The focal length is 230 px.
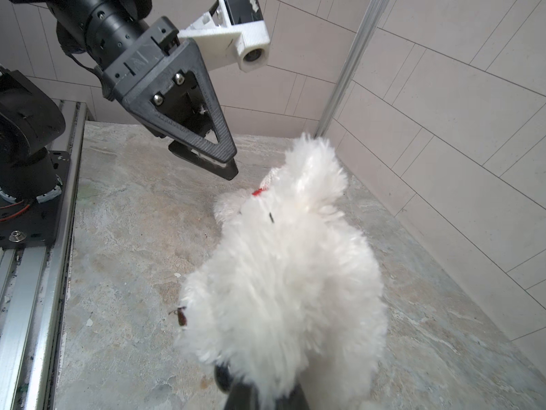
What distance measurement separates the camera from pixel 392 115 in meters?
0.682

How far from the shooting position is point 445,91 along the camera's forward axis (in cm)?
57.8

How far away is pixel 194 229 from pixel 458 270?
60.2 centimetres

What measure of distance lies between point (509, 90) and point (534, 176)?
0.537 ft

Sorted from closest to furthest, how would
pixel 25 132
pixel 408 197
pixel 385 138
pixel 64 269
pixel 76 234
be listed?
pixel 25 132
pixel 64 269
pixel 76 234
pixel 408 197
pixel 385 138

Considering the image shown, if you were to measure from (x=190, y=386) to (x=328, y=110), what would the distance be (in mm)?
842

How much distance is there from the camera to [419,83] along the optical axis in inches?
24.61

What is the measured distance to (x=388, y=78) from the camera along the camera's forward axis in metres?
0.690

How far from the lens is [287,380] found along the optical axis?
65 millimetres

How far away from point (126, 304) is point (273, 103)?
677mm

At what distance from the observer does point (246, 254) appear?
88 mm

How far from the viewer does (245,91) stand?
0.708m

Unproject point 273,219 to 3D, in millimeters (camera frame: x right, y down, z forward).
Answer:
(0, 6, 98)

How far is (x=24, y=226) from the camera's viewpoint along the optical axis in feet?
0.948

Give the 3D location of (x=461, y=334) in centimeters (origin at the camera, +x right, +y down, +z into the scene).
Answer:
(34.4, 22.3, 42.8)

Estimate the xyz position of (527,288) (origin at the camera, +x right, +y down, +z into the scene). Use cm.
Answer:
(49.1, 15.1, 46.6)

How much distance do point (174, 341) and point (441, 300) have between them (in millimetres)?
507

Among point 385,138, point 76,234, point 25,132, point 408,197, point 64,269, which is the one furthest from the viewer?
point 385,138

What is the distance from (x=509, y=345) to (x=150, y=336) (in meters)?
0.638

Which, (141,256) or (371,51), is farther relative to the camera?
(371,51)

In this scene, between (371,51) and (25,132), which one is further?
(371,51)

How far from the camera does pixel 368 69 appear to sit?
74.6cm

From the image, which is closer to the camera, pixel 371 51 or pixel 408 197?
pixel 408 197
